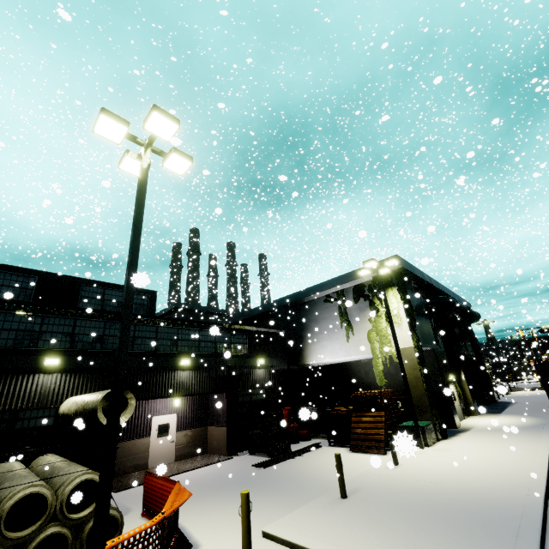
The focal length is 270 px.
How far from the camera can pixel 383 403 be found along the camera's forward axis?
15.4 metres

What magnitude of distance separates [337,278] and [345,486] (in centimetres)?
1378

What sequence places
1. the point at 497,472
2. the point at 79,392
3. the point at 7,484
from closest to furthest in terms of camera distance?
the point at 7,484 → the point at 497,472 → the point at 79,392

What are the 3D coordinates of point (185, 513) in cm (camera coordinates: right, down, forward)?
(-286, 770, 885)

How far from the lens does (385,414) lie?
14609mm

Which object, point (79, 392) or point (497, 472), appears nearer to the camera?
point (497, 472)

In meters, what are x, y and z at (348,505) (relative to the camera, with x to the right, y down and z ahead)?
(2.16, 6.71, 7.97)

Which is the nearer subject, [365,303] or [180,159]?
[180,159]

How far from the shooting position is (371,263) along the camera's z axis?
1639 centimetres

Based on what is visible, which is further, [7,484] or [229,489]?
[229,489]

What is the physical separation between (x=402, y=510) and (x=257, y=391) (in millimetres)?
12781

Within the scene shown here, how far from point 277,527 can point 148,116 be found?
1080cm

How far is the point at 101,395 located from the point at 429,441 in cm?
1484

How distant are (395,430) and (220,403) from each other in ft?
46.0

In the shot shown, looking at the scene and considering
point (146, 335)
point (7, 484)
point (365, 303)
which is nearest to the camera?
point (7, 484)

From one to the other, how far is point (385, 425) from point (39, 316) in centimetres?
1733

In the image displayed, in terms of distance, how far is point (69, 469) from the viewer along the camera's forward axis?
25.3 ft

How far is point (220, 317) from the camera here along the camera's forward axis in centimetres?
4441

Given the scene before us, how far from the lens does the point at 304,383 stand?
26516mm

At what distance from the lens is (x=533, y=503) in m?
7.07

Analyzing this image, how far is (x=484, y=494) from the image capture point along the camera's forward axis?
788 centimetres

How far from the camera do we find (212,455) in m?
16.4

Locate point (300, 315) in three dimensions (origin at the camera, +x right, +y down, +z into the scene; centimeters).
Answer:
(225, 350, 2358)
